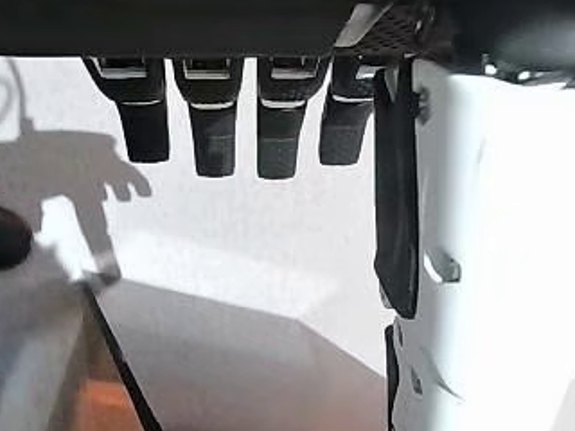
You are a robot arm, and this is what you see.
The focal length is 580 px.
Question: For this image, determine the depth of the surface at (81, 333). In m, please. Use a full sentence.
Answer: The distance between the lens and the surface at (81, 333) is 0.624 m.

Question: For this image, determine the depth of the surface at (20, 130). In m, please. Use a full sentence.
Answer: The distance between the lens and the surface at (20, 130) is 0.600 m.

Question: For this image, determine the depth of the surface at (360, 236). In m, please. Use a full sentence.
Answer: The distance between the lens and the surface at (360, 236) is 0.812 m.

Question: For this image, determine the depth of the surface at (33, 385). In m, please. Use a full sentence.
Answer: The distance between the lens and the surface at (33, 385) is 0.598 m.

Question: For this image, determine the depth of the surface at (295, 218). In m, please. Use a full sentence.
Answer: The distance between the lens and the surface at (295, 218) is 0.761 m.

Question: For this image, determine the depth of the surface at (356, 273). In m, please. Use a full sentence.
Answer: The distance between the lens and the surface at (356, 273) is 0.808 m.

